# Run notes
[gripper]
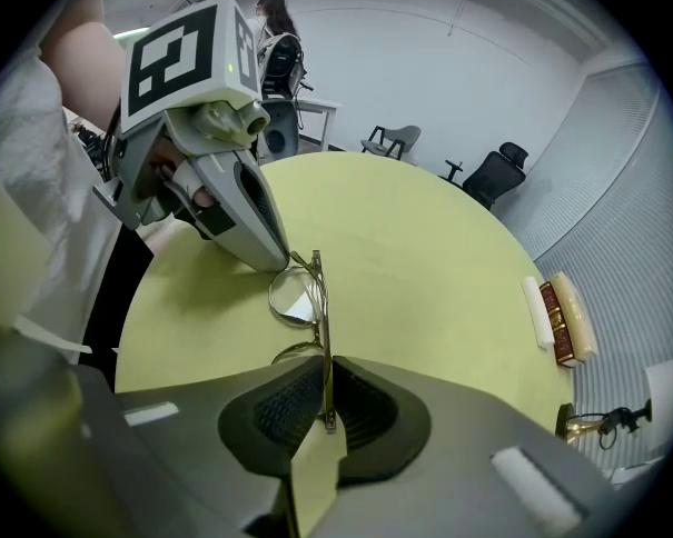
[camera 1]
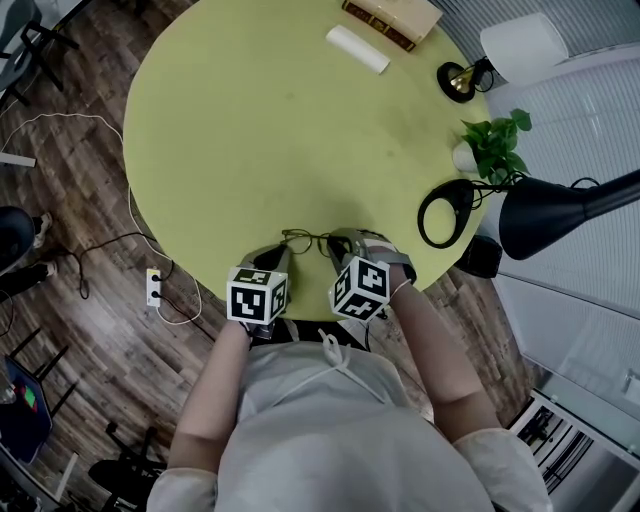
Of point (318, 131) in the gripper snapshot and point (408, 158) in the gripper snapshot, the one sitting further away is point (318, 131) in the gripper snapshot.
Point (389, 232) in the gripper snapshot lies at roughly 237 millimeters from the camera.
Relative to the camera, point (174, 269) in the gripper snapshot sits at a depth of 130 millimeters.
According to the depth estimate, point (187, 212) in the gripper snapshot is 115 millimeters from the camera.
